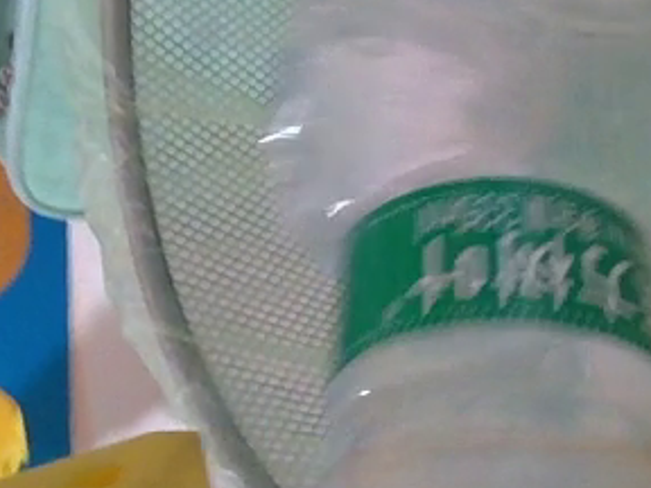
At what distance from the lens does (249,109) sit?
271mm

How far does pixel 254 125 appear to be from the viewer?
0.270 m

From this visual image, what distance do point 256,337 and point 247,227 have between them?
3.7 cm

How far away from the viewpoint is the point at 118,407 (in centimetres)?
81.8

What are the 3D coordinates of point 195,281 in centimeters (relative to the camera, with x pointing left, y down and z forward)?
(3.3, 0.9, 24.3)

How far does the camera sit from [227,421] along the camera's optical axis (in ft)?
0.708

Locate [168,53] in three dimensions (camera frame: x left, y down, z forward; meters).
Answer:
(0.045, -0.056, 0.262)

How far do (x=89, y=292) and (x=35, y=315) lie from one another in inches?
1.82

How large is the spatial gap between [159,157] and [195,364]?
2.48 inches

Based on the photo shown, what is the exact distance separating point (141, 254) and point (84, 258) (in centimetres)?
56.2

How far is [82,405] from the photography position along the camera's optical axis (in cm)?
80.0

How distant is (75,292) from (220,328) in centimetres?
57.9

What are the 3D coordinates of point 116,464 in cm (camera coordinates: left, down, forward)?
(1.9, 2.0, 8.7)

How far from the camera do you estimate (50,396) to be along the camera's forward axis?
2.568 ft

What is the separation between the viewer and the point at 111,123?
25.6cm

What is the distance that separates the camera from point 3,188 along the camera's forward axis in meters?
0.744

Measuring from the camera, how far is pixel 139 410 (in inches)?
32.58
